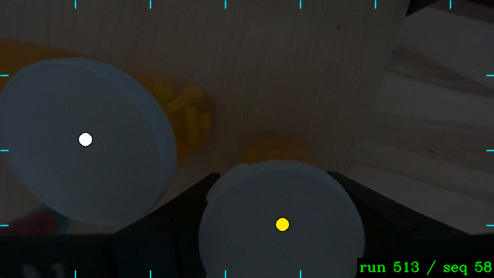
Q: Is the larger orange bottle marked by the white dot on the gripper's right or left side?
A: Left, judging by the image.
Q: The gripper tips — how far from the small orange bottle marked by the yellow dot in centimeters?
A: 4.9 centimeters from the fingertips.
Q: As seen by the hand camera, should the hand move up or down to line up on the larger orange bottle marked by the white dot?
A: Up from the camera's view.
